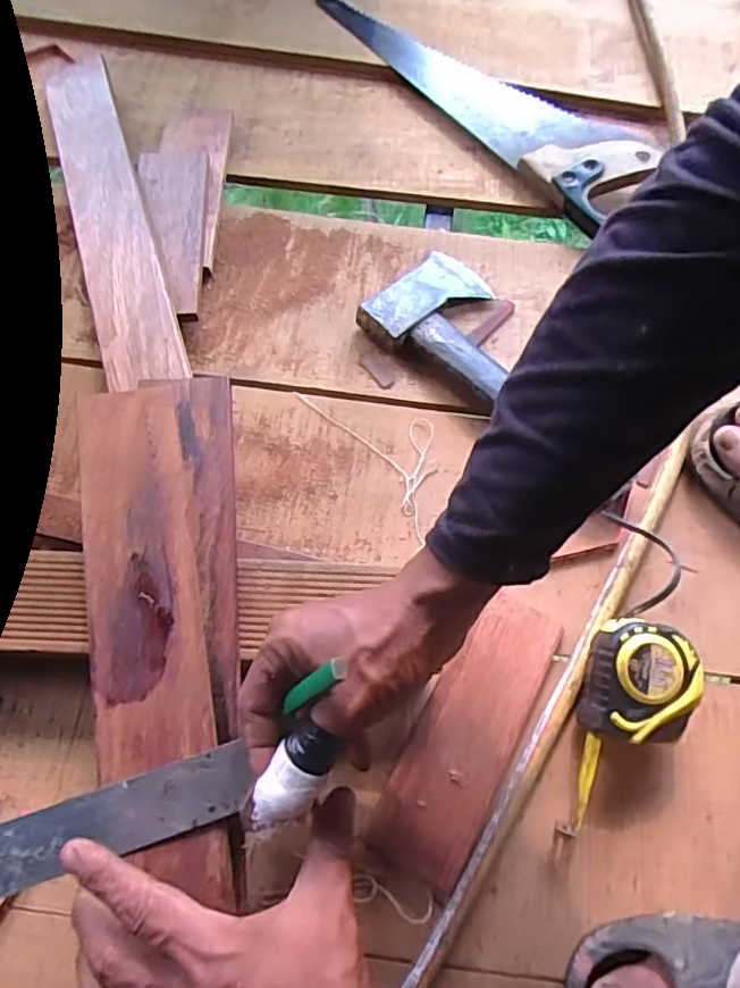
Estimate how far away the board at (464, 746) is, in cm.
43.3
